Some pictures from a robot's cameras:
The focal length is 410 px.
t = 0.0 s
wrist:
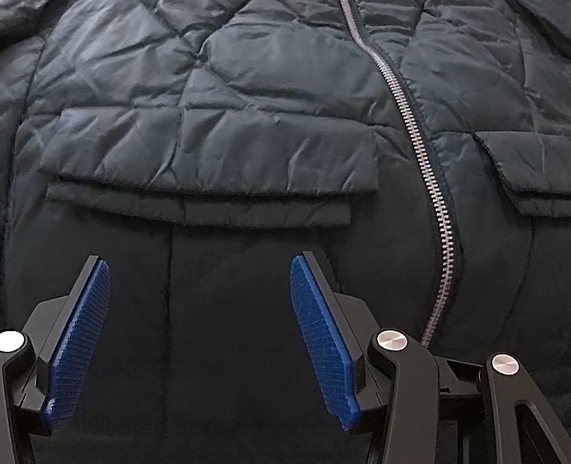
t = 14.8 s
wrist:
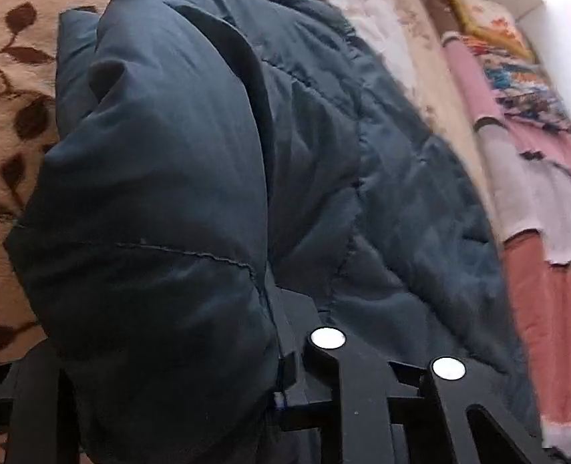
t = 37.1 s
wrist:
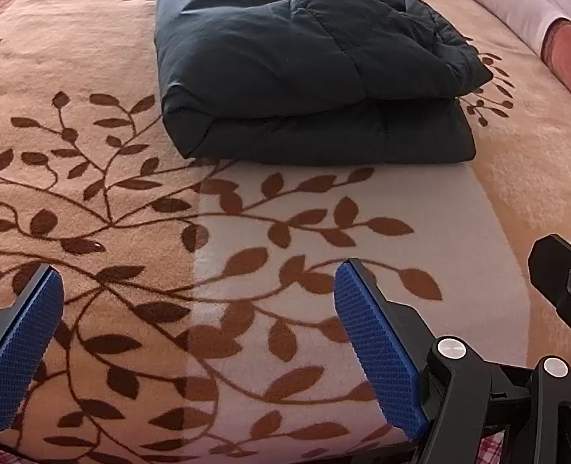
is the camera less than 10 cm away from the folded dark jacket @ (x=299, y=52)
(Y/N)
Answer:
N
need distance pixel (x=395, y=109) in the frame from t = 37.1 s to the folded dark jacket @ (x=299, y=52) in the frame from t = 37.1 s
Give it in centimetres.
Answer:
10.5 cm
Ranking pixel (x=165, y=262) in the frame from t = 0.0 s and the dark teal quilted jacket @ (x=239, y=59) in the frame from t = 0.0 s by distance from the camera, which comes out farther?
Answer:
the dark teal quilted jacket @ (x=239, y=59) in the frame from t = 0.0 s
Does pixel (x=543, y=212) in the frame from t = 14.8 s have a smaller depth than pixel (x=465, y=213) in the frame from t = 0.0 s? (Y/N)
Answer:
N
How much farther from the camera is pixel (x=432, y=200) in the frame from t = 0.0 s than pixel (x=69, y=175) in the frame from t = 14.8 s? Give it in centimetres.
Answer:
11.8 cm
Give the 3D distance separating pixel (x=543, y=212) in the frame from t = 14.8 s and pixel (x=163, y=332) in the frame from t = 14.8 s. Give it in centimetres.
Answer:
107.2 cm
